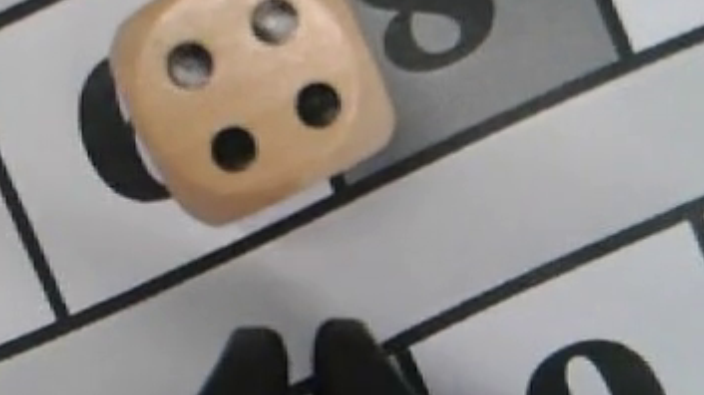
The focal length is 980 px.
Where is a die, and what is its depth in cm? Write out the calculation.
Pixel: (250, 82)
Endpoints: (137, 137), (360, 29)
Span in pixels = √((360 − 137)² + (137 − 29)²) = 248 px
Actual span ≈ 3.0 cm
Distance = focal length × actual span / span in pixels = 980 × 3.0 / 248 = 11.9 cm
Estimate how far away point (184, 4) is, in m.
0.118
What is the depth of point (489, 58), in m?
0.145
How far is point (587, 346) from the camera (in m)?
0.146
